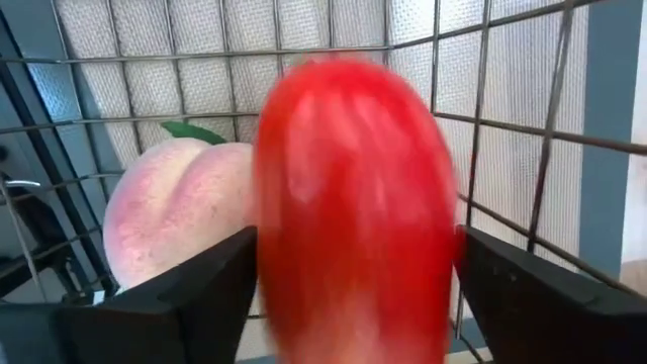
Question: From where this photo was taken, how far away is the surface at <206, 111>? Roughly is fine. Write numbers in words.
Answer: Sixteen centimetres

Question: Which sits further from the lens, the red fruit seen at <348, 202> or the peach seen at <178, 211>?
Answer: The peach

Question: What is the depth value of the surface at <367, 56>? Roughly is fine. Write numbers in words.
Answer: Fifteen centimetres

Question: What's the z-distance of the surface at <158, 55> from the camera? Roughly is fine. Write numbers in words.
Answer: Fifteen centimetres

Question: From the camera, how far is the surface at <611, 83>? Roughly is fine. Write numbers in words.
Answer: Sixteen centimetres

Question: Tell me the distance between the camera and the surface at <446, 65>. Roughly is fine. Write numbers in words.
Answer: Sixteen centimetres

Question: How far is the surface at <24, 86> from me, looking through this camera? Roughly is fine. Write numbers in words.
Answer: Fifteen centimetres

